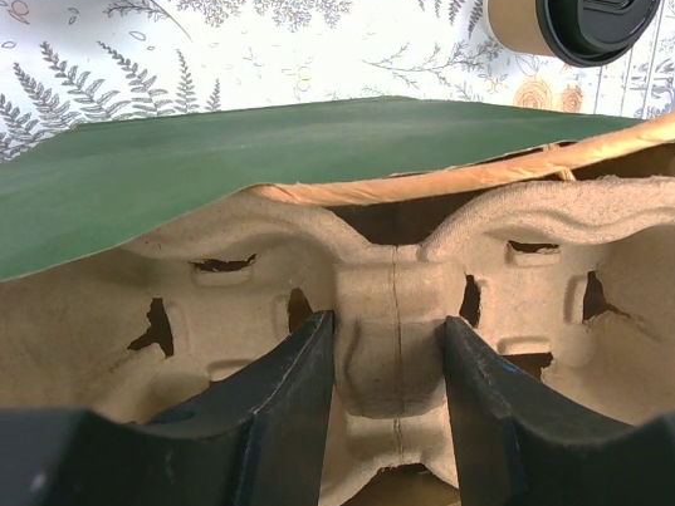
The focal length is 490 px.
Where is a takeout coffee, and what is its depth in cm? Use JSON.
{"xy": [582, 13], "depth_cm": 29.2}
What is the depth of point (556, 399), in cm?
8.4
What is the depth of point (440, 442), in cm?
15.4
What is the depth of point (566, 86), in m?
0.428
